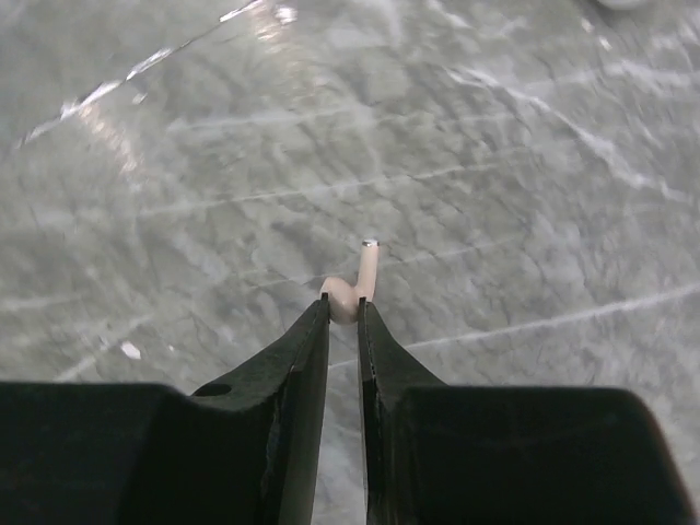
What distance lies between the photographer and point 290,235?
6.79 inches

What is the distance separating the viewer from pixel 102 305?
0.546ft

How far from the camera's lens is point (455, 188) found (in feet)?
0.588

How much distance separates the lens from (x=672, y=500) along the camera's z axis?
30mm

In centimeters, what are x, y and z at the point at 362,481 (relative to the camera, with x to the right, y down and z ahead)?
(0.1, 3.2, 6.1)

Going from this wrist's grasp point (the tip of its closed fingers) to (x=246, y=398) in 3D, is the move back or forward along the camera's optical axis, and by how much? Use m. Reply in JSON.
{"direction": "back", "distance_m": 0.081}

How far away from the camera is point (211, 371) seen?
0.179m

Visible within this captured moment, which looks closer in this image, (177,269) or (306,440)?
(306,440)

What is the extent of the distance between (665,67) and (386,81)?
12.3 centimetres

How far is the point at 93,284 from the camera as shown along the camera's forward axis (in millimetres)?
165

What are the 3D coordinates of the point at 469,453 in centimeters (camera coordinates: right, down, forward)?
(0.8, 1.4, 3.0)

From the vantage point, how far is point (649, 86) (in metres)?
0.183

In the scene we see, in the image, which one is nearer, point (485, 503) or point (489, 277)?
point (485, 503)

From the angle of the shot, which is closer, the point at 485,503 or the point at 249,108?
the point at 485,503

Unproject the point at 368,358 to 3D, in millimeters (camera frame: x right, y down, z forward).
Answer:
(2, 22, 95)

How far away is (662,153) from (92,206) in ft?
0.784

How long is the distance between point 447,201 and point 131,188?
0.124 meters

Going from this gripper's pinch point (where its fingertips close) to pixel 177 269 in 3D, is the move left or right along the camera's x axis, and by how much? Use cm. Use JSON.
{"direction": "left", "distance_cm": 6.5}

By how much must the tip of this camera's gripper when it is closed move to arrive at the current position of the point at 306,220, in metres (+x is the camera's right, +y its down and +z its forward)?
(-0.015, -0.034, 0.023)

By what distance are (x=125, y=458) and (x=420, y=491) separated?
21 millimetres

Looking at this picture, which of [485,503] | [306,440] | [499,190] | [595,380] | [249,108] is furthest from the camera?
[595,380]

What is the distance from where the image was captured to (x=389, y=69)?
0.543 ft

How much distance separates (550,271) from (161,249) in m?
0.166

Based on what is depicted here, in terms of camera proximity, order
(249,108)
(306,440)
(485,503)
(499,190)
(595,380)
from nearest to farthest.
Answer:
(485,503) < (306,440) < (249,108) < (499,190) < (595,380)

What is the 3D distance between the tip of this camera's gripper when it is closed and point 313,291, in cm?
3.3

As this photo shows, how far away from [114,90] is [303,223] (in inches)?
3.25

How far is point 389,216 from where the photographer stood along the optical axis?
177 mm
